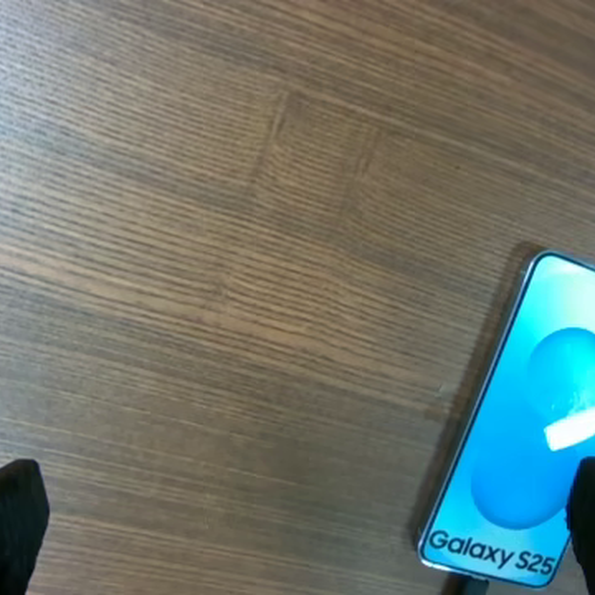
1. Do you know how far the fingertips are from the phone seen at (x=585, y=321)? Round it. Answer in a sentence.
The straight-line distance between the gripper tips and the phone is 18 cm.
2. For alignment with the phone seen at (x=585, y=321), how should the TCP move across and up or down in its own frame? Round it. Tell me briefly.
Move the gripper 12 cm right and 4 cm down.
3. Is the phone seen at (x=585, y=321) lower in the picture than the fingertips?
No.
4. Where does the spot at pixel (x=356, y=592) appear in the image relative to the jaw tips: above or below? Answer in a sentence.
In the image, the spot at pixel (x=356, y=592) is below the jaw tips.
